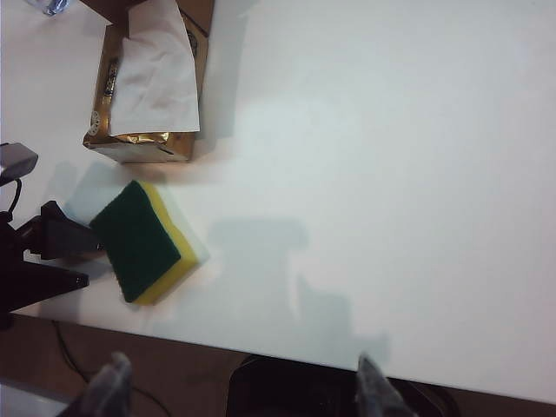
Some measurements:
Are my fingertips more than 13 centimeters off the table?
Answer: yes
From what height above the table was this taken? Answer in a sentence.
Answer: The camera is 31.8 centimeters above the table.
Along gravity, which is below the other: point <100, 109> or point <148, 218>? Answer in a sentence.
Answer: The one that's lower is point <148, 218>.
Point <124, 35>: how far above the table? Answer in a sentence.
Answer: Measured up from the table, point <124, 35> is at 6.1 centimeters.
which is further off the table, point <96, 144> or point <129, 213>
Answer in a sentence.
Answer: Of point <96, 144> and point <129, 213>, point <96, 144> is higher.
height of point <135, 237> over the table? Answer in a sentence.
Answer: Measured up from the table, point <135, 237> is at 2.8 centimeters.
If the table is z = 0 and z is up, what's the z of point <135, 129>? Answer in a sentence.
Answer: Measured up from the table, point <135, 129> is at 5.7 centimeters.
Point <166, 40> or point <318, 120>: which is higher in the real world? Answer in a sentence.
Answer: The one that's higher is point <166, 40>.
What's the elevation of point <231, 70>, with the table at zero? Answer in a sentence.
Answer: Relative to the table, the height of point <231, 70> is 0.0 centimeters.
